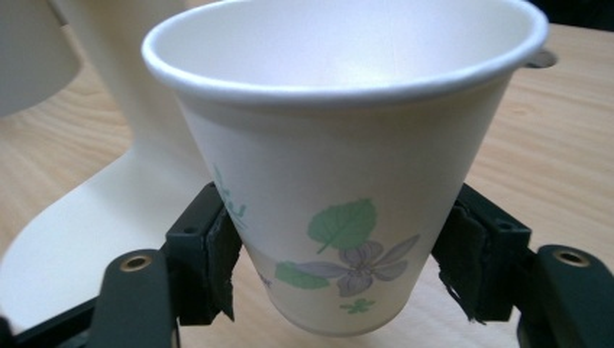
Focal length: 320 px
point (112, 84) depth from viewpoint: 17.6cm
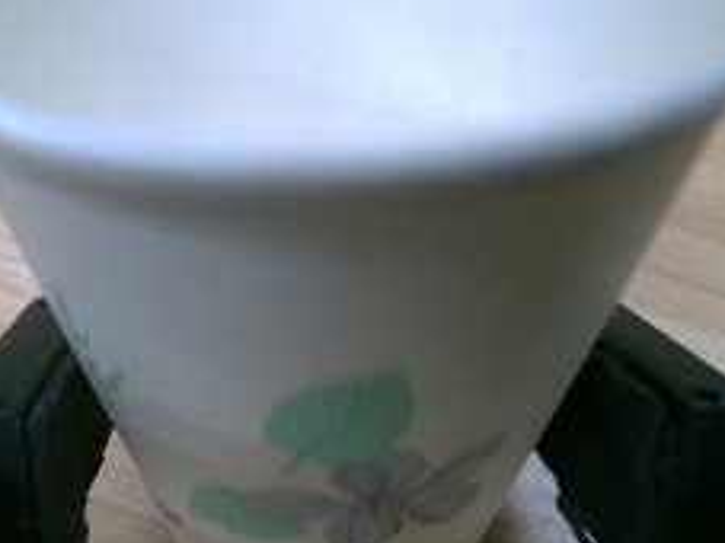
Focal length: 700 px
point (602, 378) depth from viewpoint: 8.3cm
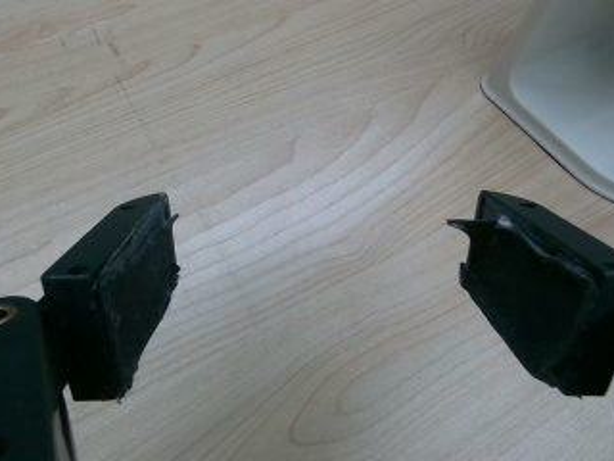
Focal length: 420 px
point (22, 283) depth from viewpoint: 17.9cm
